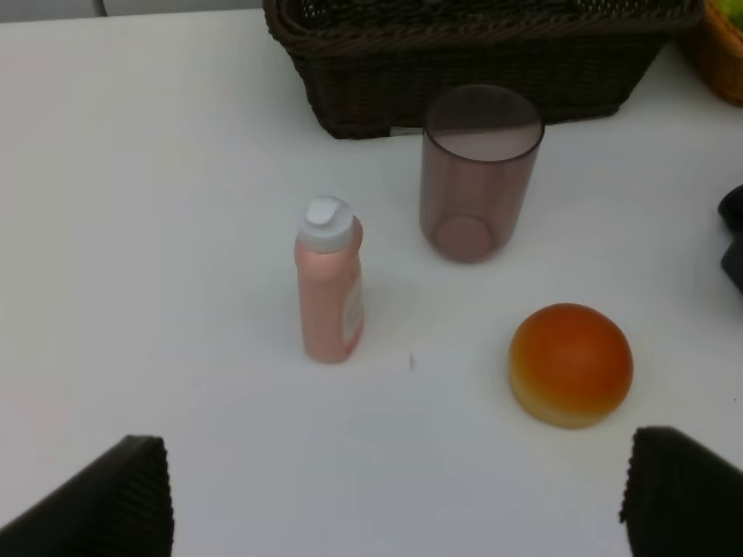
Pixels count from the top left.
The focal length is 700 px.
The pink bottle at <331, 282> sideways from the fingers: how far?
left by 1.0 inches

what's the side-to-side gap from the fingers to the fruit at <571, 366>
right by 3.9 inches

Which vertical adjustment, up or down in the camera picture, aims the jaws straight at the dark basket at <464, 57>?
up

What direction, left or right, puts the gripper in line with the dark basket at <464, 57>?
right

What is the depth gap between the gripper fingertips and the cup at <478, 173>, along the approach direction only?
10.8 inches

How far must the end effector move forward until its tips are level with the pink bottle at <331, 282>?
8.7 inches

